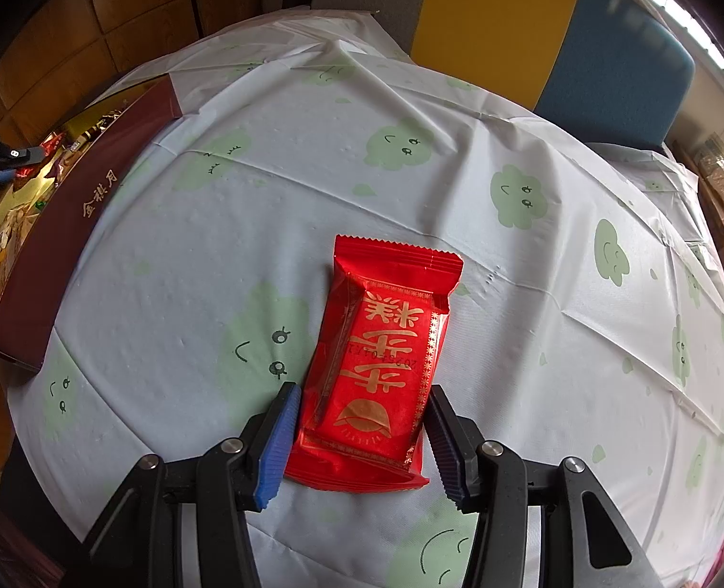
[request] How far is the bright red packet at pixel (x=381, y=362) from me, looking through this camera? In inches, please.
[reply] 4.4
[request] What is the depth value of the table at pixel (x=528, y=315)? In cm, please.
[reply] 14.0
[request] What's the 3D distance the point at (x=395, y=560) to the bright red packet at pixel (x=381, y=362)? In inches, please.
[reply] 3.6
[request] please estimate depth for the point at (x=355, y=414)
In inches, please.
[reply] 4.0
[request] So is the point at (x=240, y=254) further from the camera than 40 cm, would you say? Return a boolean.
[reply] False
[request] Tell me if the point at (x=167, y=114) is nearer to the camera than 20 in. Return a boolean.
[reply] True
